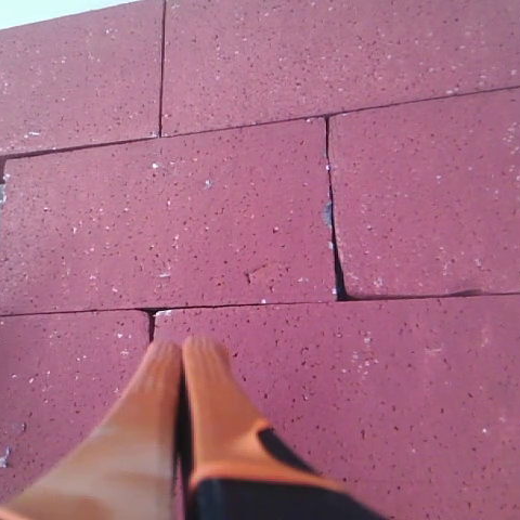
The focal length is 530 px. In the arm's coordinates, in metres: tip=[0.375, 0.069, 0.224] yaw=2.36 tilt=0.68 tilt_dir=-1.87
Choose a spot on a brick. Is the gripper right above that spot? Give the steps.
Brick: at (401, 395)
Where the gripper would land: (303, 372)
Offset right in the picture: about 0.050 m
Offset up in the picture: about -0.011 m
Picture right, in the arm's axes = (cos(yaw), sin(yaw)) = (cos(2.36), sin(2.36)) = (-0.710, 0.704)
Picture up, in the arm's axes = (-sin(yaw), cos(yaw)) = (-0.704, -0.710)
Move = offset right * picture right + offset up * picture up = 0.050 * (-0.710, 0.704) + (-0.011) * (-0.704, -0.710) = (-0.028, 0.043) m
New position = tip + move = (0.375, 0.069) + (-0.028, 0.043) = (0.347, 0.112) m
Length of the move = sqrt((-0.028)^2 + 0.043^2) = 0.051 m
Lined up (within 0.02 m)? 0.051 >= 0.02, so no
